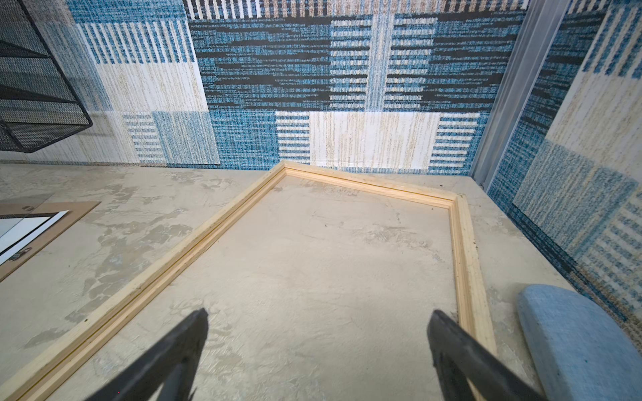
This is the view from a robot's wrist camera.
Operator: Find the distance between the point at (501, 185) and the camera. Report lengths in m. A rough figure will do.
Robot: 0.42 metres.
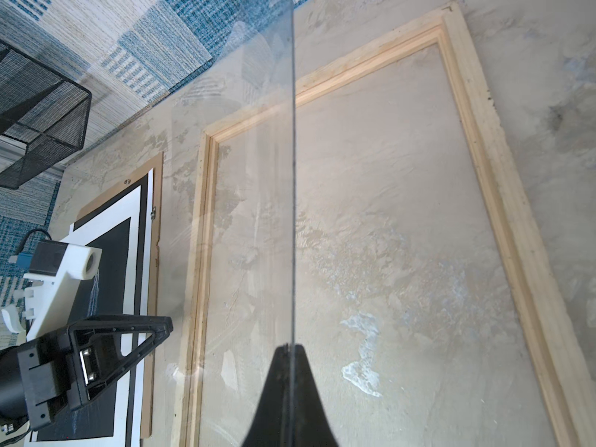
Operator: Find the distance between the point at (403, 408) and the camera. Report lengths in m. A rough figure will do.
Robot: 0.19 metres.
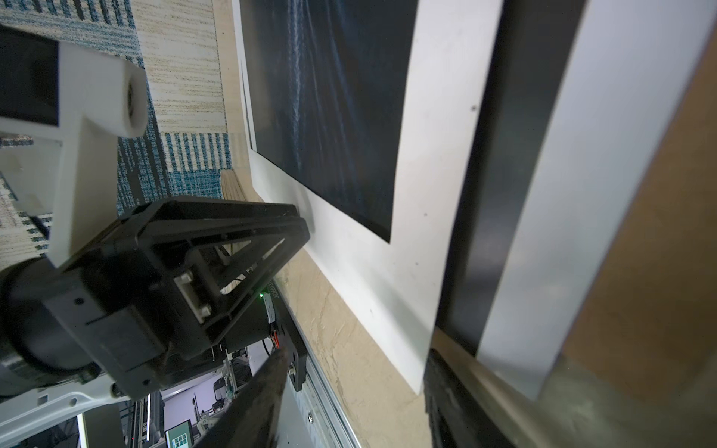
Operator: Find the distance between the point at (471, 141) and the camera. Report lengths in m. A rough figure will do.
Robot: 0.07 metres.
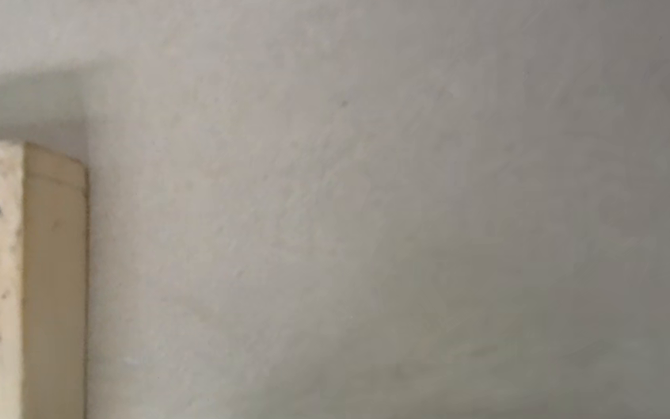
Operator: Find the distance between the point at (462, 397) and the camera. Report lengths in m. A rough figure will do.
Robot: 0.09 metres.
